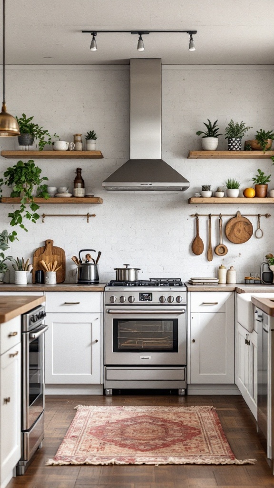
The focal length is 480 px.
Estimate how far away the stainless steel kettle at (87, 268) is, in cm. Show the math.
Endpoints: (90, 249), (87, 284)
Physical size ≈ 34.6 cm
Size in the image = √((90 − 87)² + (284 − 249)²) = 35 px
Distance from the camera = focal length × physical size / size in the image = 480 × 34.6 / 35 = 474.5 cm
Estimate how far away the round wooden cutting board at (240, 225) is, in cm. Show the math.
Endpoints: (228, 240), (248, 219)
Physical size ≈ 30.7 cm
Size in the image = √((248 − 228)² + (240 − 219)²) = 29 px
Distance from the camera = focal length × physical size / size in the image = 480 × 30.7 / 29 = 508.1 cm
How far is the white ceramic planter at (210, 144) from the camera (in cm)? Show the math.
Endpoints: (201, 144), (218, 144)
Physical size ≈ 16.9 cm
Size in the image = 218 − 201 = 17 px
Distance from the camera = focal length × physical size / size in the image = 480 × 16.9 / 17 = 477.2 cm
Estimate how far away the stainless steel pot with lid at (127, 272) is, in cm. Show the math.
Endpoints: (113, 269), (140, 269)
Physical size ≈ 26.5 cm
Size in the image = 140 − 113 = 27 px
Distance from the camera = focal length × physical size / size in the image = 480 × 26.5 / 27 = 471.1 cm
